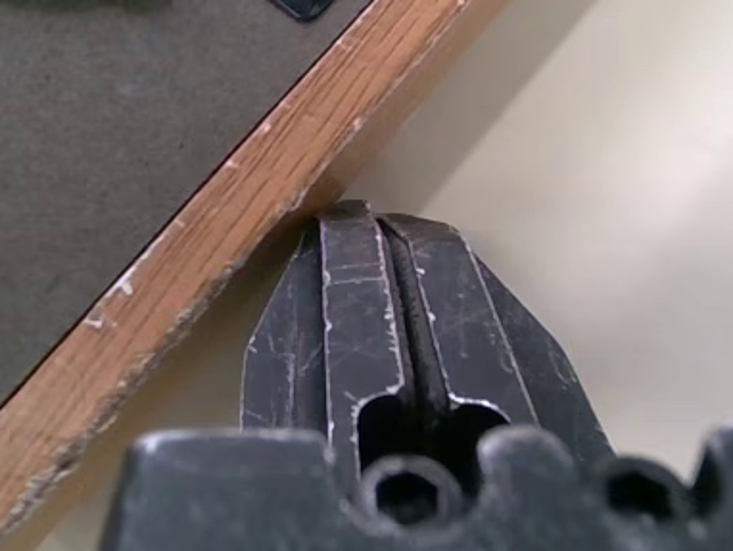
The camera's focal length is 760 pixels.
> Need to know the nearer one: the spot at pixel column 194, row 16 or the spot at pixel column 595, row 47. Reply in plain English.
I'd say the spot at pixel column 194, row 16.
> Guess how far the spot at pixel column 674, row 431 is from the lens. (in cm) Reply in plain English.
Its depth is about 10.9 centimeters.
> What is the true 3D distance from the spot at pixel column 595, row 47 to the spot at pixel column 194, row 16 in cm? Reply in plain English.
~6.4 centimeters
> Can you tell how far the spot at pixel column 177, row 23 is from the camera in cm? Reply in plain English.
Close to 9.5 centimeters.
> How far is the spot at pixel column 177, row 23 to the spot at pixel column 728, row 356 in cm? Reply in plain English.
Close to 8.9 centimeters.
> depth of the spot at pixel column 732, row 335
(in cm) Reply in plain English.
That's 11.2 centimeters.
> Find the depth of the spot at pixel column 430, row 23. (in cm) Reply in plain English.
The camera is 9.3 centimeters from the spot at pixel column 430, row 23.
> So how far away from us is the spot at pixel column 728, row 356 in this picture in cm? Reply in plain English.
Looks like 11.2 centimeters.
